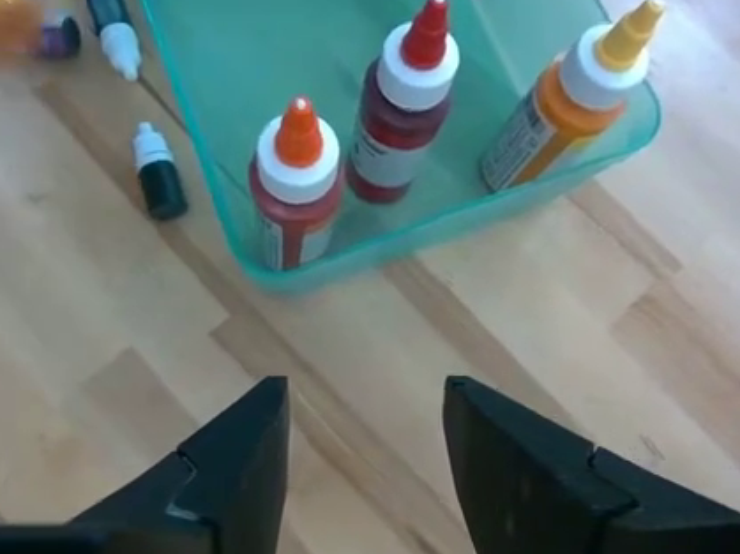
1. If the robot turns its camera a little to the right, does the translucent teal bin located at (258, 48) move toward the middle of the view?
no
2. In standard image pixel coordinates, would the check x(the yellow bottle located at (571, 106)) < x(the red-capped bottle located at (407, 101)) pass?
no
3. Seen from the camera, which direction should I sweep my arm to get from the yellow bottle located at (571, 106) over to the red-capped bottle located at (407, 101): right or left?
left
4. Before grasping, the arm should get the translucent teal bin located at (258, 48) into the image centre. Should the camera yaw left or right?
left
